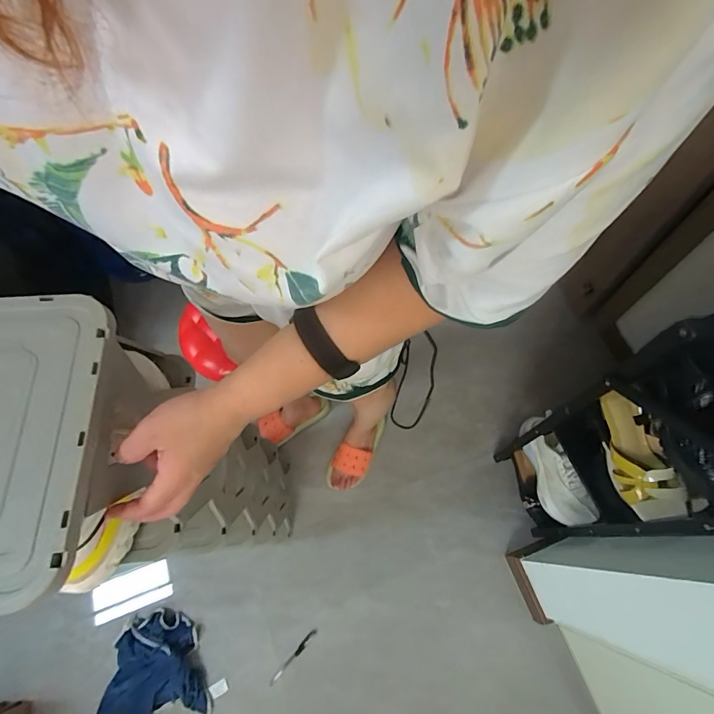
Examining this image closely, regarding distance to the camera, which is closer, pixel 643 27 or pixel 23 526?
pixel 643 27

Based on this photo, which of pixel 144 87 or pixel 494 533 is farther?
pixel 494 533

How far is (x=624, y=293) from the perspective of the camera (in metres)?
1.214

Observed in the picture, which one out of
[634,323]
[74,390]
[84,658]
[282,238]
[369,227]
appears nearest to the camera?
[369,227]

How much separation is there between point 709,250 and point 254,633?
4.810 feet

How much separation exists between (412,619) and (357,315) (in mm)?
974

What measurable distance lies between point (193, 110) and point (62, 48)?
0.041 meters

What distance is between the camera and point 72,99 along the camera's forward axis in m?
0.153

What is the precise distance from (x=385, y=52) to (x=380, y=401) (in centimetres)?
76.5

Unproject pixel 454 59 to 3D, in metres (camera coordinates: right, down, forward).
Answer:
(0.026, -0.078, 0.109)

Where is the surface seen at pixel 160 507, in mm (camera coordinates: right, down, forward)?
(-168, 130, 352)

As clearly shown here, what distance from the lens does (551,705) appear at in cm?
89.1

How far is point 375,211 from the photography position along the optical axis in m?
0.163

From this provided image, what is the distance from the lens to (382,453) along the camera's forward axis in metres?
1.183

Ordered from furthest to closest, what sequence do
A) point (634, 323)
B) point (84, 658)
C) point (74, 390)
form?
point (634, 323) > point (84, 658) > point (74, 390)

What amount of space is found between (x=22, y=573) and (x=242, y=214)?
0.985ft

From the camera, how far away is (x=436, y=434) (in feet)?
3.916

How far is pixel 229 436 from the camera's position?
1.123 ft

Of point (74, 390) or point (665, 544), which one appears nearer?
point (74, 390)

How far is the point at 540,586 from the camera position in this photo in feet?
2.872

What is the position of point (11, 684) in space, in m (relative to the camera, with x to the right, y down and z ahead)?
(-0.823, 0.786, 0.982)

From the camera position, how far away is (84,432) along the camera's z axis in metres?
0.339

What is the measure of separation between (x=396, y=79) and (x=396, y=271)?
0.557 ft
